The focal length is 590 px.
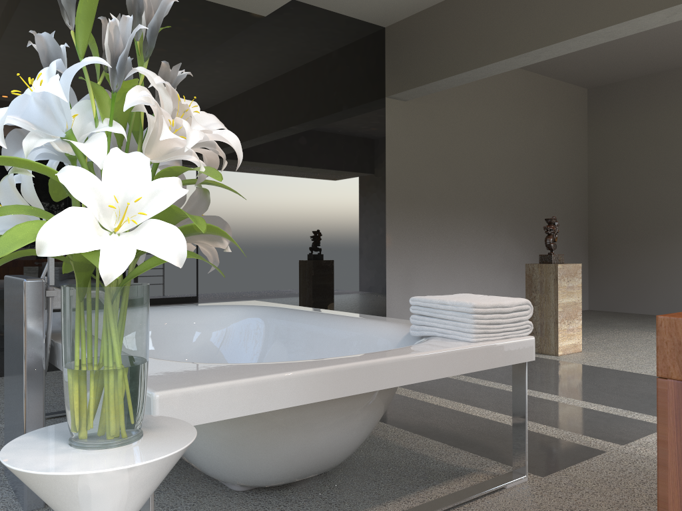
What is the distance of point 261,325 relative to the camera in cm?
307

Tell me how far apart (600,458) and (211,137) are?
201 cm

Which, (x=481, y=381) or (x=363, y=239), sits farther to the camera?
(x=363, y=239)

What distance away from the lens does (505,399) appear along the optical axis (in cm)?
317

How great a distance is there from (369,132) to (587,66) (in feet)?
10.4

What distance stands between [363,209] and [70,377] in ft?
15.6

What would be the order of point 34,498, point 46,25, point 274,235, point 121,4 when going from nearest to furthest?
point 34,498 < point 46,25 < point 121,4 < point 274,235

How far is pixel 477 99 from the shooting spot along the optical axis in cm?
663

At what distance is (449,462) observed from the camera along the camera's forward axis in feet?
7.28

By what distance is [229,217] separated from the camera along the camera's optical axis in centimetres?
476

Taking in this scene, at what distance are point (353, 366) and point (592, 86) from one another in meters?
7.59

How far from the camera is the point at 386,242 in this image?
19.0 ft

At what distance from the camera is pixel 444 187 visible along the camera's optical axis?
6296 mm

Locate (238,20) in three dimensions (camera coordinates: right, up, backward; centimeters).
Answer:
(-84, 187, -482)

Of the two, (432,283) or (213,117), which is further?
(432,283)

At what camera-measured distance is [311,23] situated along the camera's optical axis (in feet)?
17.3

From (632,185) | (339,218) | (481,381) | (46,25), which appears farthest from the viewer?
(632,185)

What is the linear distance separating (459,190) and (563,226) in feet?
6.69

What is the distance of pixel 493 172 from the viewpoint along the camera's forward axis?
679cm

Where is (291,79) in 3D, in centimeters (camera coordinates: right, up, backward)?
(-43, 148, -513)

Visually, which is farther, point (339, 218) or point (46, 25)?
point (339, 218)

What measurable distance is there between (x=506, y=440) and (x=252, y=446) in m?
1.23

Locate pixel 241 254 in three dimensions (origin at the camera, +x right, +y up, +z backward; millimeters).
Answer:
(-814, -40, -4827)
